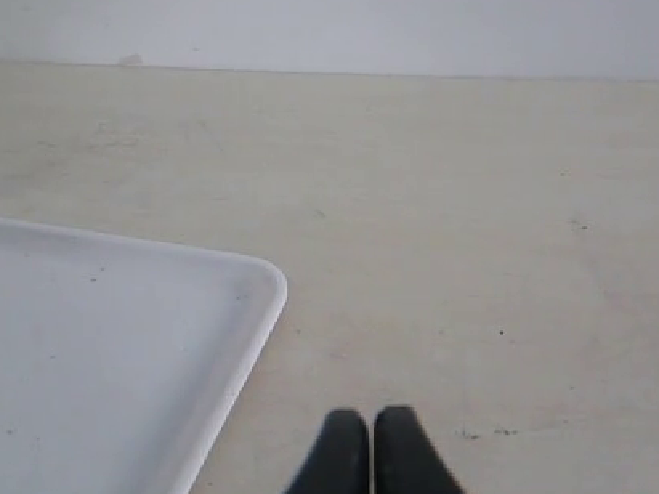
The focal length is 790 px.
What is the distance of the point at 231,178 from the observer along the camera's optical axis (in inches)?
20.83

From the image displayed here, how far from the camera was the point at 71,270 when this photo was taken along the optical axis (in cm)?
44.6

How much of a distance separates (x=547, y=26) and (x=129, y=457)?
18.41 inches

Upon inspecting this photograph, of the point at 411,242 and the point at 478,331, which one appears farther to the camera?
the point at 411,242

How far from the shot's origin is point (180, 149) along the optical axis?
0.564 m

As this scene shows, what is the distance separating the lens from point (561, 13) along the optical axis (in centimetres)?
61.7

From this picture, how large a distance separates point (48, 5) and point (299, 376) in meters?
0.443

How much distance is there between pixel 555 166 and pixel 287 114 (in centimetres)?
20.7

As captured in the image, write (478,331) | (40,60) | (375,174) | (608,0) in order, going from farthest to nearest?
(40,60)
(608,0)
(375,174)
(478,331)

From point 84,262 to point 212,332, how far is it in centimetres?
10.0

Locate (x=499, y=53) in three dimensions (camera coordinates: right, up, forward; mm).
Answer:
(140, 159, 644)

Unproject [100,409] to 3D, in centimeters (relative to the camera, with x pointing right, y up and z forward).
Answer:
(-10.2, -7.3, 36.0)

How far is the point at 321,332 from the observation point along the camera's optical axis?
15.76 inches

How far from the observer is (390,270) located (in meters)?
0.442

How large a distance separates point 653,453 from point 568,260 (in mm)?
140

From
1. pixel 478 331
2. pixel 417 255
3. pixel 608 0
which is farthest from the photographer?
pixel 608 0

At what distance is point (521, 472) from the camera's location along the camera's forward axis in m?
0.324

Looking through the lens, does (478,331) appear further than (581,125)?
No

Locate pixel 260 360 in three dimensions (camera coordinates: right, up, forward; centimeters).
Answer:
(-3.3, -5.5, 38.5)

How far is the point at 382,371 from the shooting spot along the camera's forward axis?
1.232ft

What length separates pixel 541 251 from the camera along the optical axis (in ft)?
1.491

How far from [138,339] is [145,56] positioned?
357 millimetres

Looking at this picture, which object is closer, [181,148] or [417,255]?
[417,255]
